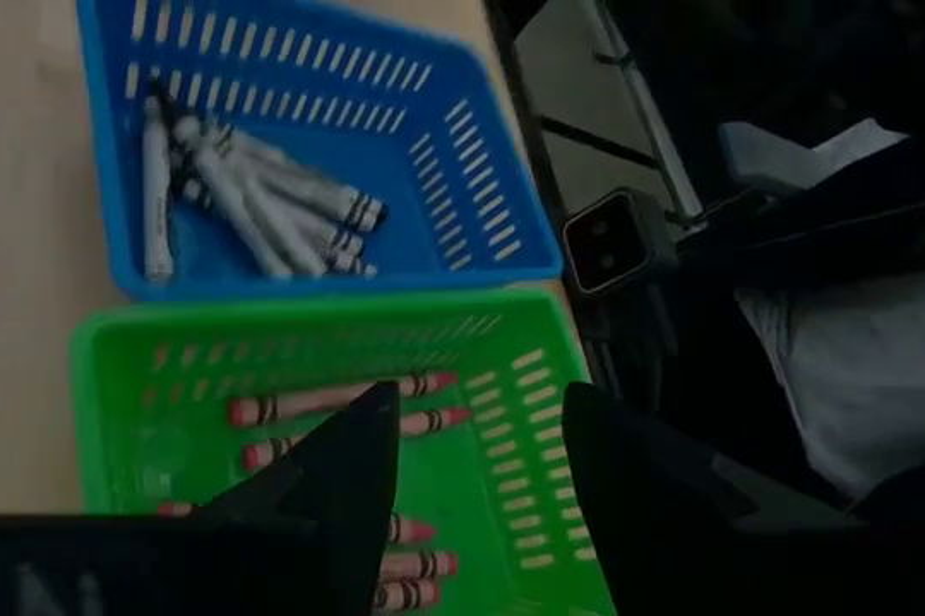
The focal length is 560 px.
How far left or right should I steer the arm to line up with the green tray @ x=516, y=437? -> 0.8 inches to the right.
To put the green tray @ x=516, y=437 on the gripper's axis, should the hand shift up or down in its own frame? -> Down.
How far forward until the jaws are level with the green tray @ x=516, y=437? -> 3.5 inches.
